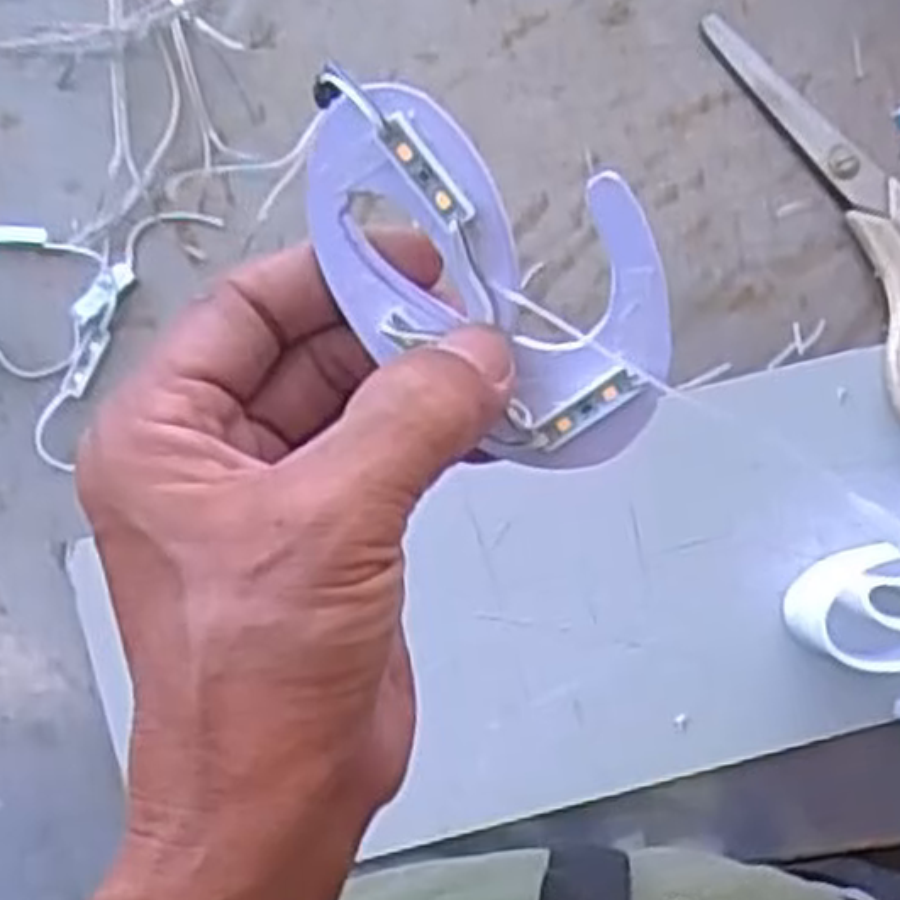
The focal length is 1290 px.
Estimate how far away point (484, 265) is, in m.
0.275
